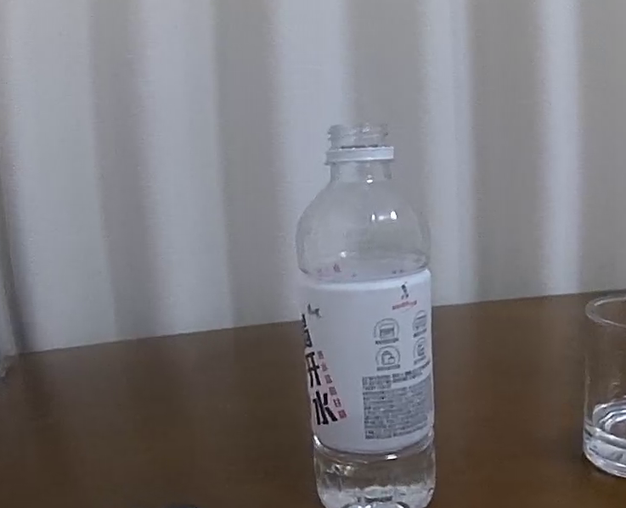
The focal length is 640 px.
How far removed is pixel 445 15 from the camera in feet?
2.052

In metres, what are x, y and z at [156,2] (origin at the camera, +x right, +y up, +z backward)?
(-0.156, 0.248, -0.578)

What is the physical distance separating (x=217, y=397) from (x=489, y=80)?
434mm

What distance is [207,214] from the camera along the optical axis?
2.057ft

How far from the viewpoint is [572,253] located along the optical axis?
0.682m

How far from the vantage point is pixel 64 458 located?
37.4 cm

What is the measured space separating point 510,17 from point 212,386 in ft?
1.581

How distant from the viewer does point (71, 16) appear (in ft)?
1.895

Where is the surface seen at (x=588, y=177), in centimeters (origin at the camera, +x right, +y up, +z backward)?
(30.5, 9.5, -67.6)

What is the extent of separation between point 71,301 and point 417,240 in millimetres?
455

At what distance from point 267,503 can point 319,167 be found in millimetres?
383

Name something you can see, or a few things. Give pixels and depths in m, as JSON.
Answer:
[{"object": "counter", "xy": [156, 450], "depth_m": 0.377}, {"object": "bottle", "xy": [370, 333], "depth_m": 0.260}]

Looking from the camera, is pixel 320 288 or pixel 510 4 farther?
pixel 510 4

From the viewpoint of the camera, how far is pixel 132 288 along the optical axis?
631 millimetres

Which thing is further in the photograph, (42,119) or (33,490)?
(42,119)

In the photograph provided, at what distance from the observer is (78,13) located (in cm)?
58.0

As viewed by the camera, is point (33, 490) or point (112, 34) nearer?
point (33, 490)

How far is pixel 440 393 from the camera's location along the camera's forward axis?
1.388 feet
